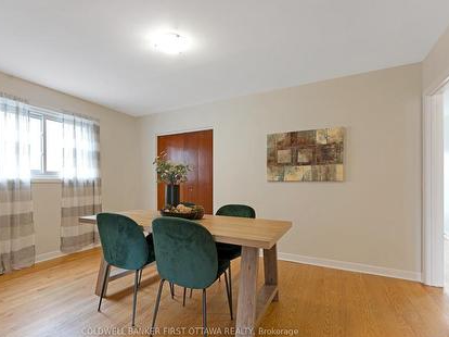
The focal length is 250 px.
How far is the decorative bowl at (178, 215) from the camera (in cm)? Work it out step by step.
Edge pixels: (160, 213), (195, 216)
Actual size ≈ 29.1 cm
Size in pixels = sqrt((195 - 160)^2 + (216 - 213)^2) = 35 px
Depth = focal length * actual size / size in pixels = 250 * 29.1 / 35 = 207.9 cm
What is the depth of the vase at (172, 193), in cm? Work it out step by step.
Edge pixels: (172, 184), (172, 206)
Actual size ≈ 20.3 cm
Size in pixels = 206 - 184 = 22 px
Depth = focal length * actual size / size in pixels = 250 * 20.3 / 22 = 230.7 cm
